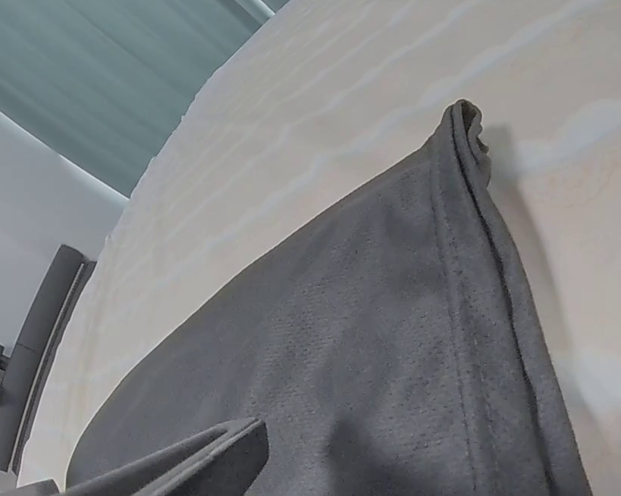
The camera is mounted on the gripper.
Query: Is the spot at (294,198) at a shallower depth than the spot at (347,61)? Write 1 for yes and 0 for no.
Result: 1
Query: Is the spot at (216,4) at a shallower depth than the spot at (205,221)? Write 1 for yes and 0 for no.
Result: 0
Query: Is the spot at (384,145) at a shallower depth than the spot at (542,338)? Write 1 for yes and 0 for no.
Result: 0
Query: In this picture, how far from the camera is the spot at (349,475)?
Result: 93 mm
Query: What's the 3D distance the spot at (349,475) to the spot at (542,338)?
Result: 60 mm
